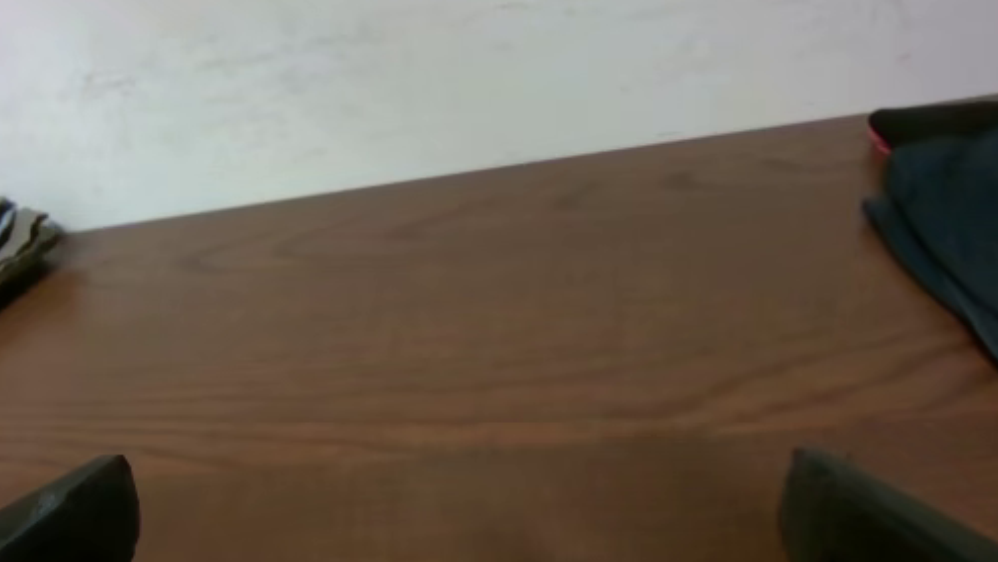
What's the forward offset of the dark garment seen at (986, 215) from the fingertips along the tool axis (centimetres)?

29.2 cm

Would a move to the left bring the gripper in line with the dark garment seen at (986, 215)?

Nope

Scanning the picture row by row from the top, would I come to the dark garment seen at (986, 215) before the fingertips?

Yep

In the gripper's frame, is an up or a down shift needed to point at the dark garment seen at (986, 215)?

Down

